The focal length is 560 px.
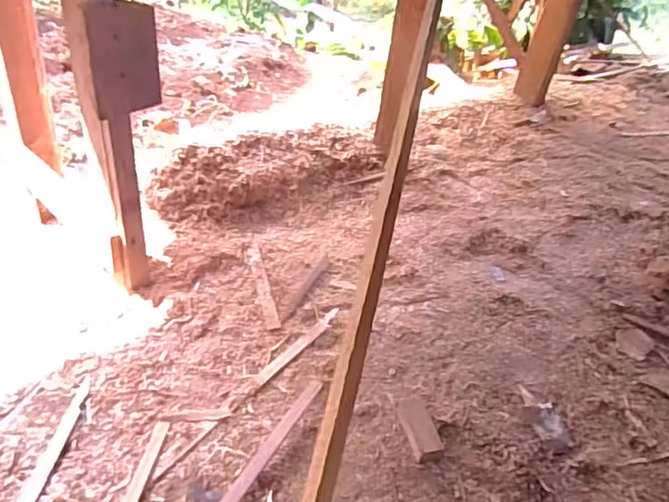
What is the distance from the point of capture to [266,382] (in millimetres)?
1024

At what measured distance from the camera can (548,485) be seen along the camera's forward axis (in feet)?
2.94

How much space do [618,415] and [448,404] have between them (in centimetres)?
32.6

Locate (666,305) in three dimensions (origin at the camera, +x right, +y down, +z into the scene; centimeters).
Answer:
(76.2, 12.6, 126.3)

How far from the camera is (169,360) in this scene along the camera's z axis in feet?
3.42

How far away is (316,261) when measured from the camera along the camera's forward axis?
1.33m

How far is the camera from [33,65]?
133.3 centimetres

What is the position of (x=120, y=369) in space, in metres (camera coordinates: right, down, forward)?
(-0.386, 0.214, 1.017)

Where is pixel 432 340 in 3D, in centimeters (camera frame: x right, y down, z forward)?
(20.0, 18.3, 113.8)

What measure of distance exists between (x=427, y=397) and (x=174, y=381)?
45.6 cm

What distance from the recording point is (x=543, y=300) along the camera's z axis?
1.28 meters

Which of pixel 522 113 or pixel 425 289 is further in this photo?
pixel 522 113

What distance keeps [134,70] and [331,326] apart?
1.972 ft

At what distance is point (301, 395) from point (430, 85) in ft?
5.63

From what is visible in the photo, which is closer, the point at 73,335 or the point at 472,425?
the point at 472,425

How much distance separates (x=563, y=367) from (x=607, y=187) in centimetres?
82.8

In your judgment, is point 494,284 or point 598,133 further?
point 598,133

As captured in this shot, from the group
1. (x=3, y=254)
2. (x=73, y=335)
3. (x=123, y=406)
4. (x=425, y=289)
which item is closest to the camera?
(x=123, y=406)

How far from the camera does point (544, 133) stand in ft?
6.61

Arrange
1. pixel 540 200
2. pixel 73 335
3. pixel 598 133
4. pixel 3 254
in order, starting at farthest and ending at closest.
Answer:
1. pixel 598 133
2. pixel 540 200
3. pixel 3 254
4. pixel 73 335

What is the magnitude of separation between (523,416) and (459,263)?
48.8 cm

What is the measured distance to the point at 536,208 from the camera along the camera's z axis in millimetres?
1608

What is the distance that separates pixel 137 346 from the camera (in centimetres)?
107.3
